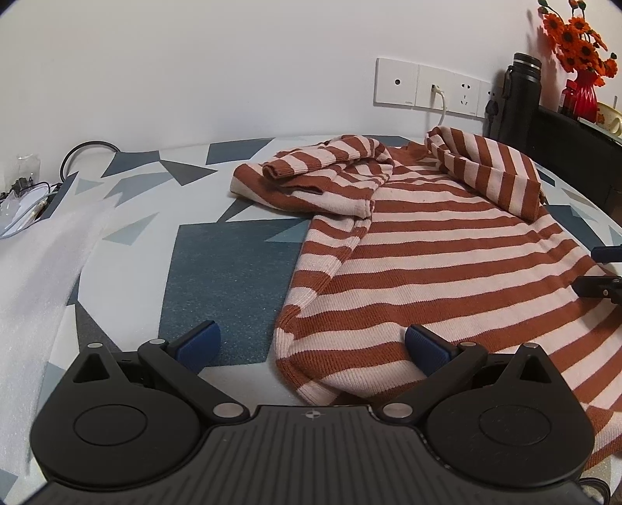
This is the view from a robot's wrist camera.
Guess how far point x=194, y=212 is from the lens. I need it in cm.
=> 25.9 cm
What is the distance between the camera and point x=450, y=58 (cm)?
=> 42.7 cm
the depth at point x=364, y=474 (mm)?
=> 40 mm
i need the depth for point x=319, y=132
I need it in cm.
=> 48.4 cm
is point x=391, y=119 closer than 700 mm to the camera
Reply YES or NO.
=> YES
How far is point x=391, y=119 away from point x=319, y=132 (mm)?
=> 143 mm
